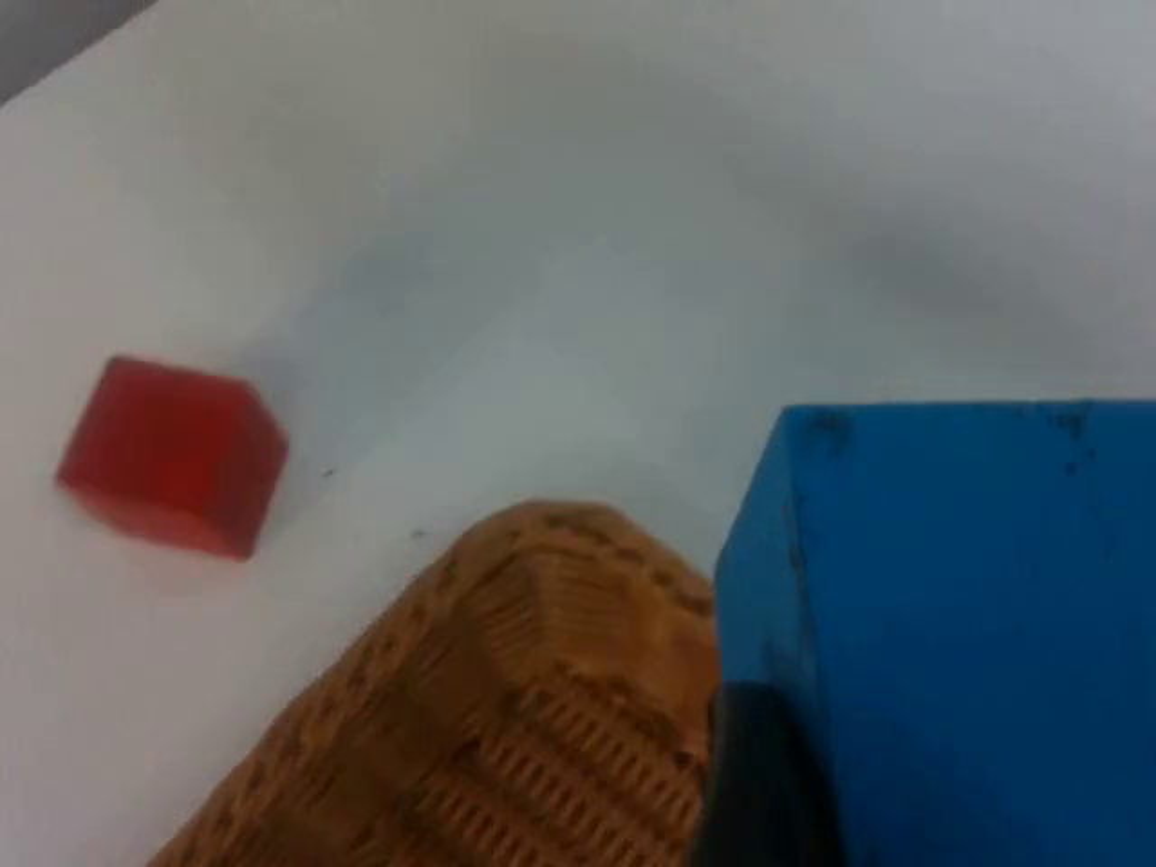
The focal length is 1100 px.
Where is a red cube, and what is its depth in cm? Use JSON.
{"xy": [174, 459], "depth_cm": 34.5}
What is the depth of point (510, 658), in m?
0.340
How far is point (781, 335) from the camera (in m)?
0.415
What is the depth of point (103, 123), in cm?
46.5
